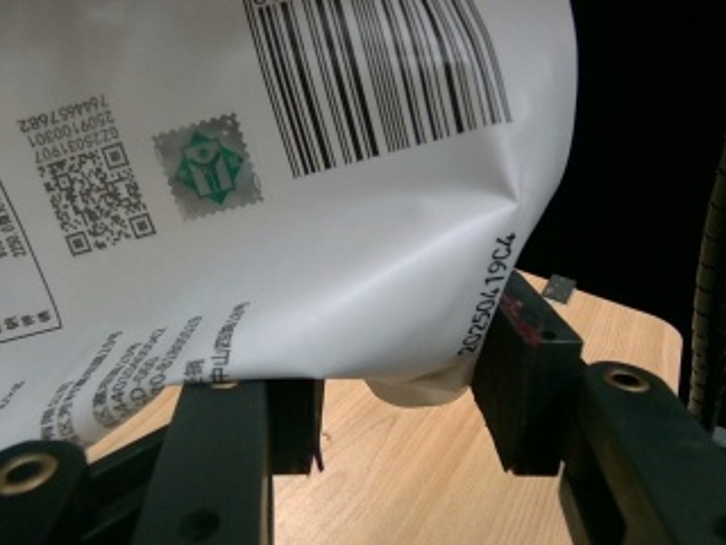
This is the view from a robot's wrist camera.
From the camera's viewpoint, the closer of pixel x=373, y=464 and pixel x=668, y=364 is pixel x=373, y=464.
The depth of pixel x=448, y=441 is 25.7 cm.
The camera is separated from pixel x=280, y=487 by 22.1 cm.
